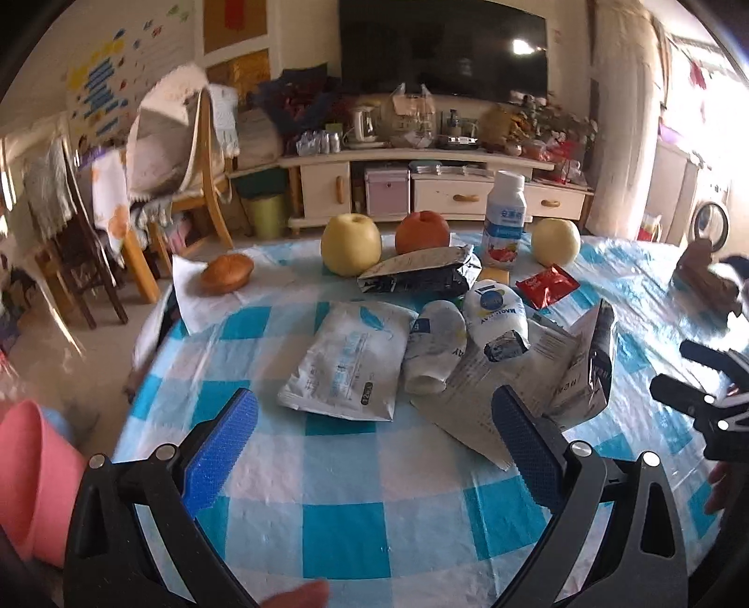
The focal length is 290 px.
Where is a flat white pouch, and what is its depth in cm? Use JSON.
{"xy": [347, 359], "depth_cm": 24.0}
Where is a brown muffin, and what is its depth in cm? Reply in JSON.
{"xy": [226, 279], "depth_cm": 33.5}
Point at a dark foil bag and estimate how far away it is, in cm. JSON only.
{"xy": [421, 275], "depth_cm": 29.3}
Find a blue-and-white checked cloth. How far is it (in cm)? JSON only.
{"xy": [336, 529], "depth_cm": 14.7}
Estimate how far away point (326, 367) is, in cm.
23.6
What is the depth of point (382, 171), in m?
1.236
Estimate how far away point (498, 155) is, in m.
1.232
